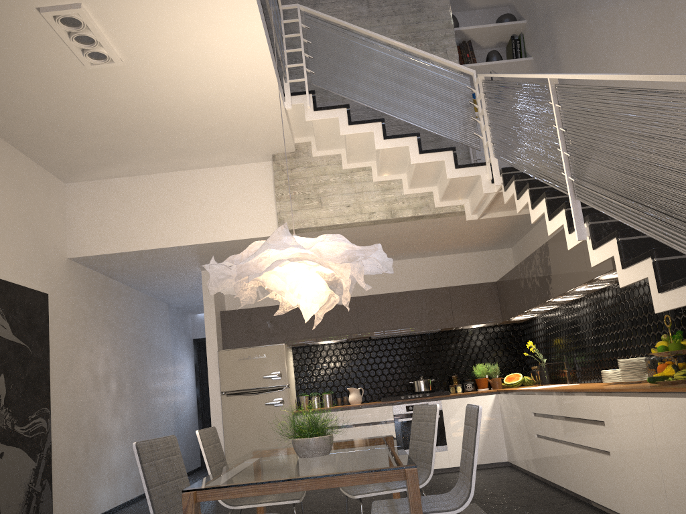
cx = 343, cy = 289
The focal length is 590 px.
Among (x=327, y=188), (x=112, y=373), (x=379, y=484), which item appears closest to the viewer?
(x=379, y=484)

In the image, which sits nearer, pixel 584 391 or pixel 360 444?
pixel 360 444

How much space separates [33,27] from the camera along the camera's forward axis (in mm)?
3795

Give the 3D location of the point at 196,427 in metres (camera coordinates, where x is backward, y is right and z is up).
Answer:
(-10.34, -2.55, -2.41)

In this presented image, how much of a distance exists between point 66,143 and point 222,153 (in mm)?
1424

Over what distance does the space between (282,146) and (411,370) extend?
135 inches

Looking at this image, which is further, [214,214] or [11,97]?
[214,214]

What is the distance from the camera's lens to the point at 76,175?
6132mm

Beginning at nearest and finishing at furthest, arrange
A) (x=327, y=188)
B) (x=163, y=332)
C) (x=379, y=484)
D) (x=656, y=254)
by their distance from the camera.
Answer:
1. (x=656, y=254)
2. (x=379, y=484)
3. (x=327, y=188)
4. (x=163, y=332)

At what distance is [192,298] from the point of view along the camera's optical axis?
9.21m

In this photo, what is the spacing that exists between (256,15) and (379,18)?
2.86 meters

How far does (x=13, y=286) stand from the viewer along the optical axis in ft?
16.7

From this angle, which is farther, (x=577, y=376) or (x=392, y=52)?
(x=577, y=376)

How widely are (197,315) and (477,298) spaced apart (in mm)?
5412

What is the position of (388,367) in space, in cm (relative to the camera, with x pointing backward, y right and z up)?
(-777, 60, -102)

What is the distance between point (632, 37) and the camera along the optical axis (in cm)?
434

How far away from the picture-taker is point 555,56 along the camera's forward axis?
579 cm

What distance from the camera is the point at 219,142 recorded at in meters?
5.73

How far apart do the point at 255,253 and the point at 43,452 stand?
3.50m

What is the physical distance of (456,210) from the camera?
5.99 m

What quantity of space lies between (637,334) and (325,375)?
4.07 meters

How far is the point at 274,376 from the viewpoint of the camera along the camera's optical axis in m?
7.03

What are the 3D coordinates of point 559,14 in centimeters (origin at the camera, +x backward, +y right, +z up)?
(-560, 204, 260)
